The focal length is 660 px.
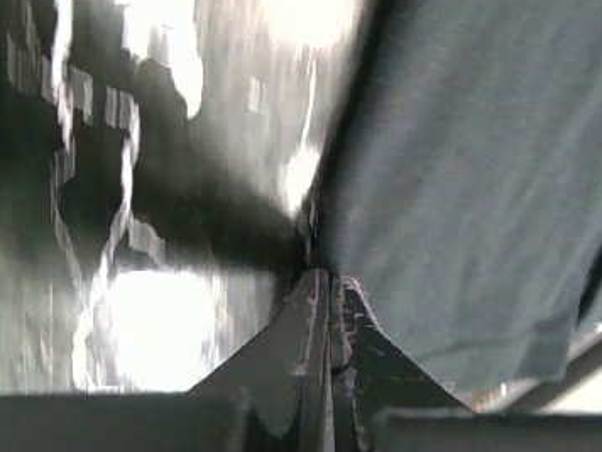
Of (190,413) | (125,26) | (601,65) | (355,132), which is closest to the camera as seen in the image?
(190,413)

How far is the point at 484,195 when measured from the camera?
0.184 meters

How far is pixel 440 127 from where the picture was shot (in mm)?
163

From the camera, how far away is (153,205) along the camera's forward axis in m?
0.123

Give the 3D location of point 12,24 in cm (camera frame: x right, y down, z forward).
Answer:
(-4.0, -2.8, 9.2)

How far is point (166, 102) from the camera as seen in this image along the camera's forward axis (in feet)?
0.368

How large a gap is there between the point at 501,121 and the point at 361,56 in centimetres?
6.2

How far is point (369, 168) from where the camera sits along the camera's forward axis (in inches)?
5.98

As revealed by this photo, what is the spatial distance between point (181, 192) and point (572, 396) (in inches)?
9.78

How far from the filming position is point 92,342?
135 millimetres

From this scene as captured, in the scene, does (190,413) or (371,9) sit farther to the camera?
(371,9)

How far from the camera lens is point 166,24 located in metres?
0.104

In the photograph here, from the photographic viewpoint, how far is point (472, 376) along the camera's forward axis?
0.230 metres

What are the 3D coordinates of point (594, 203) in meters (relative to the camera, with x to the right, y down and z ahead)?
(0.097, -0.007, 0.212)

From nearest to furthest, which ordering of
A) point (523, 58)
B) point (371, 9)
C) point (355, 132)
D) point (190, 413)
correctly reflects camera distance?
point (190, 413) < point (371, 9) < point (355, 132) < point (523, 58)

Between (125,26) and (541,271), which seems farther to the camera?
(541,271)

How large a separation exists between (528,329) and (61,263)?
0.170 meters

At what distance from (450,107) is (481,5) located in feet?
0.083

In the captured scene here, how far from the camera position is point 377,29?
0.130 metres

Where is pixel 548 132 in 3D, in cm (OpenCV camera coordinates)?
(7.3, -2.8, 19.0)

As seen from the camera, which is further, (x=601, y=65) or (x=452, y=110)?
(x=601, y=65)

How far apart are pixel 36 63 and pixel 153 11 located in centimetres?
1.9

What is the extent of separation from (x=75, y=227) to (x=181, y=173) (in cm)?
2.1
